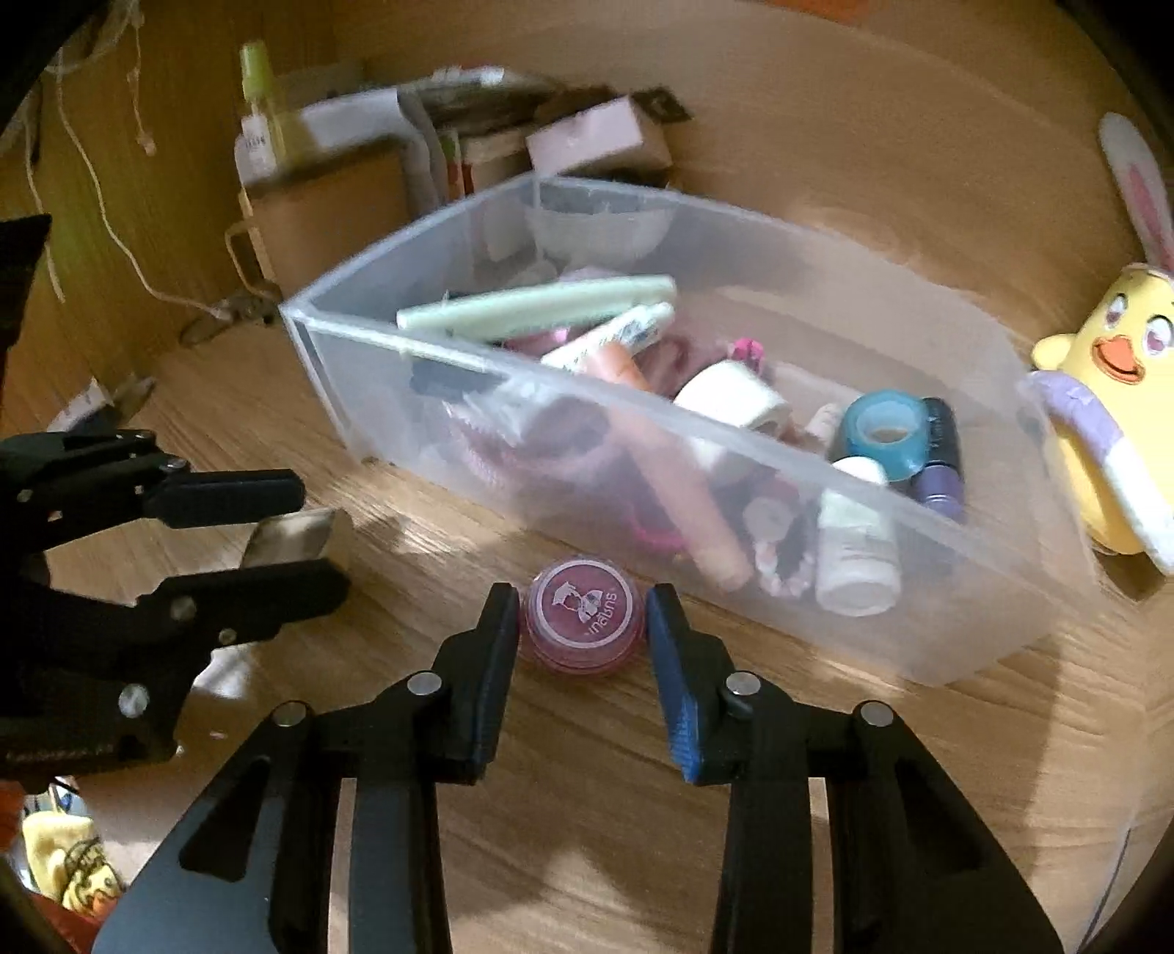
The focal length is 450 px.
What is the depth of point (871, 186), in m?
0.200
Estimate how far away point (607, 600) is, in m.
0.117
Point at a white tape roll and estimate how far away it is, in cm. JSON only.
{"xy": [727, 392], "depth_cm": 13.0}
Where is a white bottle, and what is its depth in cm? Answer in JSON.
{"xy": [858, 571], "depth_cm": 9.2}
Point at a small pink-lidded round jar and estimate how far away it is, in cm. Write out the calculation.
Pixel: (585, 610)
Endpoints: (583, 556), (583, 674)
Size in pixels = 674 - 556 = 118 px
Actual size ≈ 3.2 cm
Depth = focal length · actual size / size in pixels = 450 · 3.2 / 118 = 12.2 cm
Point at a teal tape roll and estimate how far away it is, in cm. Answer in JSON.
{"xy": [886, 425], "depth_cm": 15.9}
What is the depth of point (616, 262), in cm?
22.7
